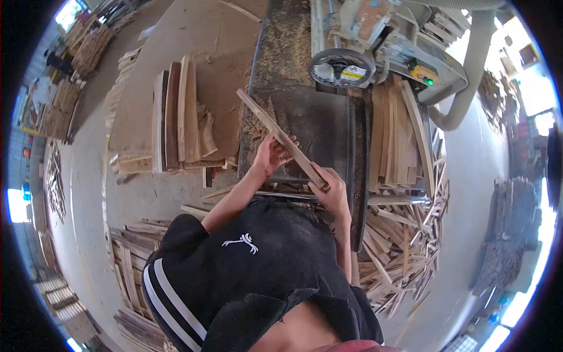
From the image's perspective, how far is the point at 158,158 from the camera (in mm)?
556

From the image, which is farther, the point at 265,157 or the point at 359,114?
the point at 359,114

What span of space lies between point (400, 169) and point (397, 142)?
105 millimetres

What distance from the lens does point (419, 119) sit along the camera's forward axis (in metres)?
0.571

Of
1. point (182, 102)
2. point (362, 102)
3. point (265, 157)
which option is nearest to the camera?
point (265, 157)

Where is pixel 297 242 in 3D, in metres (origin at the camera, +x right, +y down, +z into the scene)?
(0.021, 0.128, 0.297)

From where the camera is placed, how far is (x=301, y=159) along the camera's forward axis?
52.7 centimetres

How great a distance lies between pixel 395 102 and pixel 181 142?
854 mm

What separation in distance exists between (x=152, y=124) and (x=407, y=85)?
1.059m

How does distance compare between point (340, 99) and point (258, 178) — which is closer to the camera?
point (258, 178)

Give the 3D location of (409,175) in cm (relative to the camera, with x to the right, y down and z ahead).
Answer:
(49.3, 2.7, 59.2)

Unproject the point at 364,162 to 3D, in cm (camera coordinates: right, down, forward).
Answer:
(29.7, -2.4, 63.6)

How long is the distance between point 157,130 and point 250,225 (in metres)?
0.572

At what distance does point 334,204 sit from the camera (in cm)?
45.8

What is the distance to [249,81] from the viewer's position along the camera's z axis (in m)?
0.660

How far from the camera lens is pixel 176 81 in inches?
23.39

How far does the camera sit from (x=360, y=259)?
1.059 metres

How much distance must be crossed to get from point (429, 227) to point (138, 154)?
1.773 m

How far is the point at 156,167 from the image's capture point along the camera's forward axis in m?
0.568

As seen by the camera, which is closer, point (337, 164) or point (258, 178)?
point (258, 178)

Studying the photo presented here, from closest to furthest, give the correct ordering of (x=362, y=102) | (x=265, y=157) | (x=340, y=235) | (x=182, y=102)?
(x=340, y=235) < (x=265, y=157) < (x=182, y=102) < (x=362, y=102)

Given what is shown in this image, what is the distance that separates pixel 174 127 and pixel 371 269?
1356 millimetres

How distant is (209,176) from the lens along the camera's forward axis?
1255 mm
